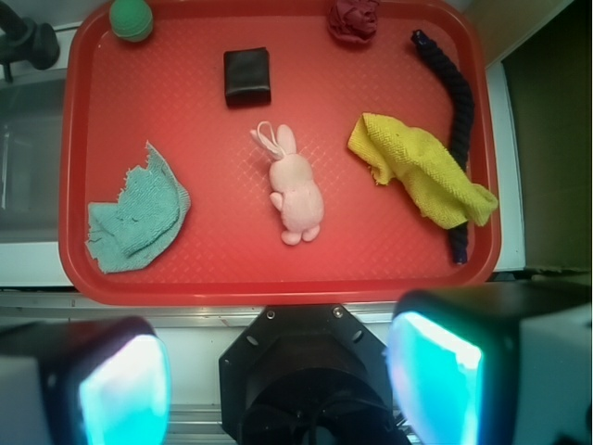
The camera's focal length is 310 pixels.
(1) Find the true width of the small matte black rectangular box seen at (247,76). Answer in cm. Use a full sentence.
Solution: Width-wise, the small matte black rectangular box seen at (247,76) comes in at 4.0 cm.
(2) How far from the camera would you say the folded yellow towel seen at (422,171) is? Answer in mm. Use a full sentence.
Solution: The z-distance from the camera to the folded yellow towel seen at (422,171) is 246 mm.
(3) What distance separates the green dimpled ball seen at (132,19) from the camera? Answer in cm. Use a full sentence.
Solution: Along the camera's viewing axis, the green dimpled ball seen at (132,19) is 27.0 cm out.
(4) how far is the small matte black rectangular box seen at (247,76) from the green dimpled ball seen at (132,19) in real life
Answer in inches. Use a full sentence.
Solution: The green dimpled ball seen at (132,19) and the small matte black rectangular box seen at (247,76) sit about 4.9 in from each other.
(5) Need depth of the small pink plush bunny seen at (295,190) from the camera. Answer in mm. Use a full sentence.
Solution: From the lens, the small pink plush bunny seen at (295,190) is about 249 mm away.
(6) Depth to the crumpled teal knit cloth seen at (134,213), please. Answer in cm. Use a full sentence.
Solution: The camera sees the crumpled teal knit cloth seen at (134,213) at a depth of 27.0 cm.
